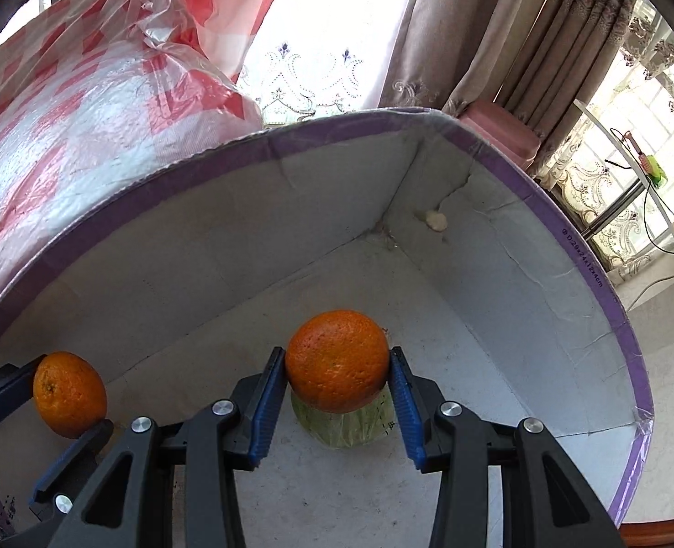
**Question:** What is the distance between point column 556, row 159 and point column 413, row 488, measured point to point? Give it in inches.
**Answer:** around 59.4 inches

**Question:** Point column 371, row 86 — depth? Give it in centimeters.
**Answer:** around 82.2 centimeters

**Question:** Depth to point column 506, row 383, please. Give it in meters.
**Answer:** around 0.182 meters

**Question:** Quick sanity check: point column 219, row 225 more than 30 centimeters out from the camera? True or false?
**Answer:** false

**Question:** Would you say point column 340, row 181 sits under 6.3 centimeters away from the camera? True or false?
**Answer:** false

